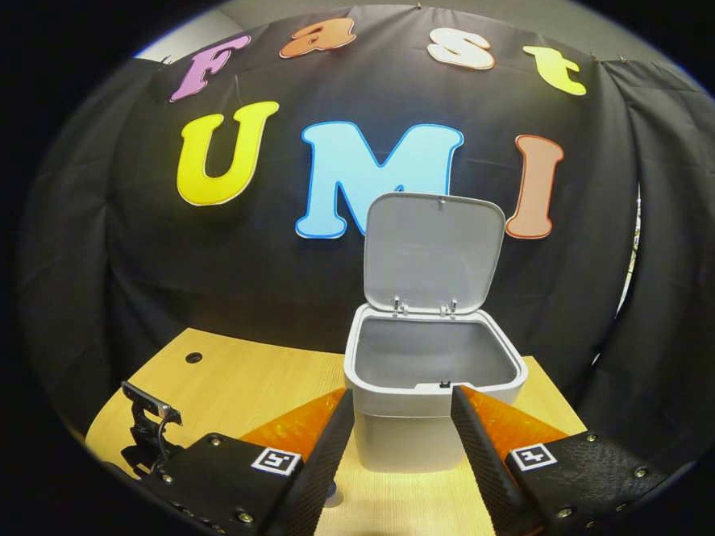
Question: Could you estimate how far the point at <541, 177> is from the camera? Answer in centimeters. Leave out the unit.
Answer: 46.2

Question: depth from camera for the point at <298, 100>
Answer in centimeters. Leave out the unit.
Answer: 46.8

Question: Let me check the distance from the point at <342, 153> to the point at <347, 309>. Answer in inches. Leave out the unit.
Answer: 15.8

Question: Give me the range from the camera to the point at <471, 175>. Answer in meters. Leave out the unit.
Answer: 0.487

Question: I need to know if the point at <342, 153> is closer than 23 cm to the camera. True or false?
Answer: False

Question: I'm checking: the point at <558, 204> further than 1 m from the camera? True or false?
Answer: False

